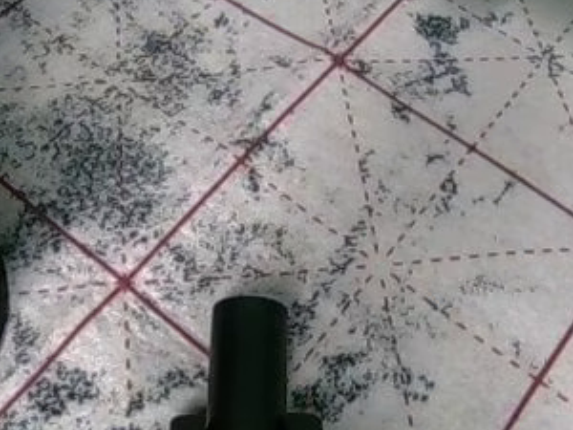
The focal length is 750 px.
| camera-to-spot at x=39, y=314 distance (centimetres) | 19.2 |
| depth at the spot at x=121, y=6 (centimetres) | 24.7 |
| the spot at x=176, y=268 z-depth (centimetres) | 20.3 |
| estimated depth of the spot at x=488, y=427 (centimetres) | 19.3 |
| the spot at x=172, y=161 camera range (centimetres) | 21.9 |
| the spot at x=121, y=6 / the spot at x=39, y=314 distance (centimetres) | 11.1 |
